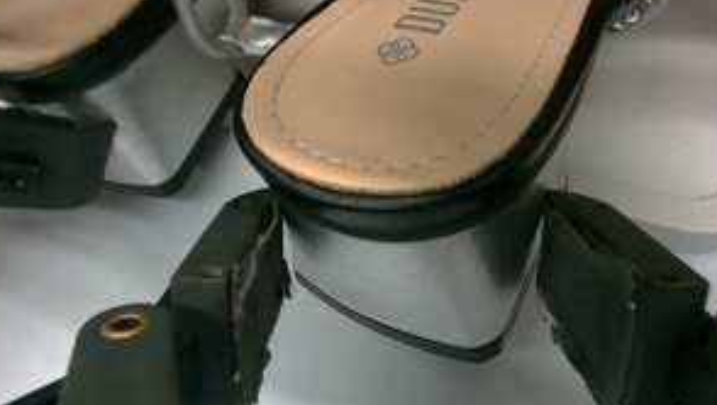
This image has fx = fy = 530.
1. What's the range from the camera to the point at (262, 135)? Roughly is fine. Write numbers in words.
three inches
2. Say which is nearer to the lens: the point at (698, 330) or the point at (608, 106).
the point at (698, 330)
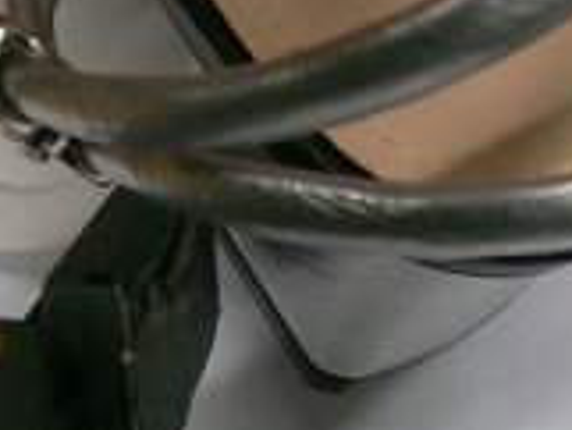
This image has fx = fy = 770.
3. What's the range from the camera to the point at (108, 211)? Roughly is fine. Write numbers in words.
three inches
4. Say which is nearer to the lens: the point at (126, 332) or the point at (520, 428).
the point at (126, 332)
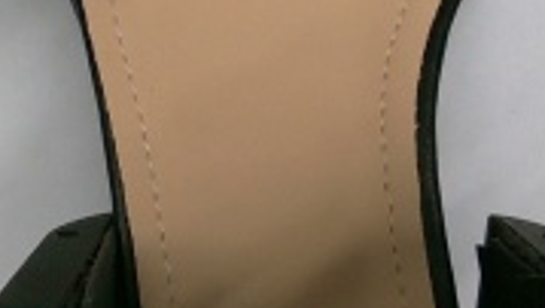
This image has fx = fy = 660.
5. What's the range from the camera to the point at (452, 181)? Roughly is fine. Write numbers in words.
five inches
